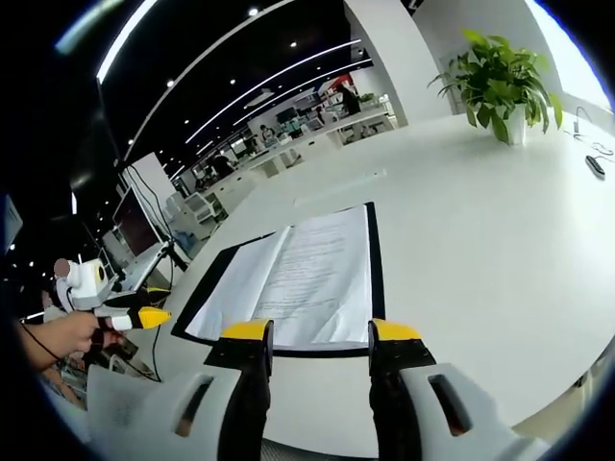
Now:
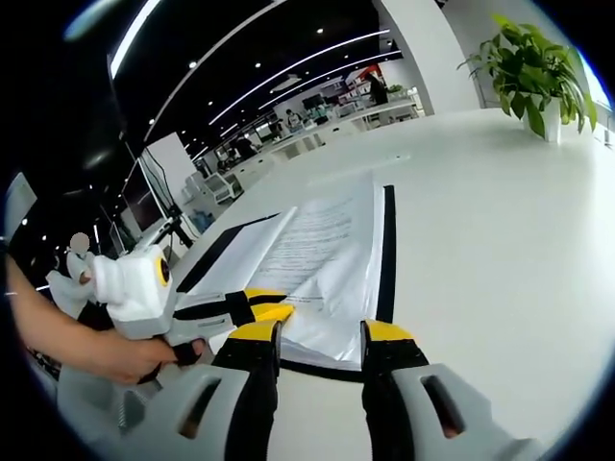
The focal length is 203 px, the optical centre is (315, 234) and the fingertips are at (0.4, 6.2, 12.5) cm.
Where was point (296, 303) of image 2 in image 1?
[308, 308]
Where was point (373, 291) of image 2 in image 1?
[370, 290]
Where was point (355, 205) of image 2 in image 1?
[343, 221]
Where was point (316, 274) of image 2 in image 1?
[321, 281]
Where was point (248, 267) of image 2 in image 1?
[256, 282]
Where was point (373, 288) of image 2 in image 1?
[369, 288]
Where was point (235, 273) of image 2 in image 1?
[245, 288]
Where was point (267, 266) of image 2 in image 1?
[274, 279]
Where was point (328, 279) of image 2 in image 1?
[332, 285]
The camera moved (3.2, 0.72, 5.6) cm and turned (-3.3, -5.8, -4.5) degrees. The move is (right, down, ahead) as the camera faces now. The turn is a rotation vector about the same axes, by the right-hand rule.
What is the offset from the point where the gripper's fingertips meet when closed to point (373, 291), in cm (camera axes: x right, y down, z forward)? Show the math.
Same point in image 1: (370, 290)
Lens distortion: small
Without the rotation = (370, 290) rotated by (3.3, 5.8, 4.5) degrees = (387, 284)
Disparity in x = 387 − 373 = 14 px
Pixels from centre = 387 − 315 = 72 px
Depth = (focal length × move right − pixels from centre × move ahead) / disparity = (203 × 3.2 − 72 × 5.6) / 14 = (649.6 − 403.2) / 14 = 246.4 / 14 = 17.6 cm
Right of the camera ≈ 5.3 cm
Down from the camera ≈ 5.2 cm
Offset = (right, down, depth) − fingertips = (5.3, 5.2, 17.6) − (0.4, 6.2, 12.5) = (4.9, -1.0, 5.1) cm
Between the fingers? no
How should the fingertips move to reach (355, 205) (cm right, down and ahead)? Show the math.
Same point in image 1: (343, 221)
Lens distortion: small
Without the rotation = (343, 221) rotated by (3.3, 5.8, 4.5) degrees = (366, 212)
Disparity in x = 366 − 355 = 11 px
Pixels from centre = 366 − 315 = 51 px
Depth = (focal length × move right − pixels from centre × move ahead) / disparity = (203 × 3.2 − 51 × 5.6) / 11 = (649.6 − 285.6) / 11 = 364 / 11 = 33.1 cm
Right of the camera ≈ 6.6 cm
Down from the camera ≈ -4.9 cm
Offset = (right, down, depth) − fingertips = (6.6, -4.9, 33.1) − (0.4, 6.2, 12.5) = (6.2, -11.1, 20.6) cm
Between the fingers? no
